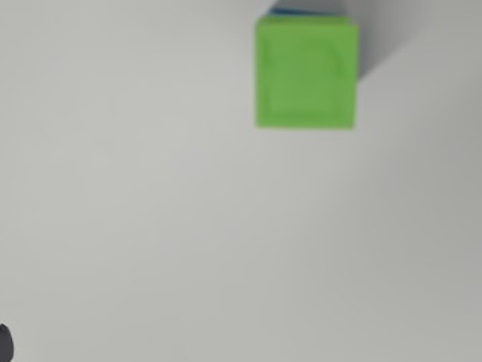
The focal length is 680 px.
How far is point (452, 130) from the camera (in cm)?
47.3
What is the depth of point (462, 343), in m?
0.53
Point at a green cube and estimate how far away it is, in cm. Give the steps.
Pixel: (306, 52)
Opposite edges: (257, 69), (357, 71)
Apparent size = sqrt((357 - 257)**2 + (71 - 69)**2) = 100 px
Real size ~ 5.2 cm
Distance from the camera = focal length * real size / apparent size = 680 * 5.2 / 100 = 35.4 cm
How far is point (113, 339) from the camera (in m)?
0.52
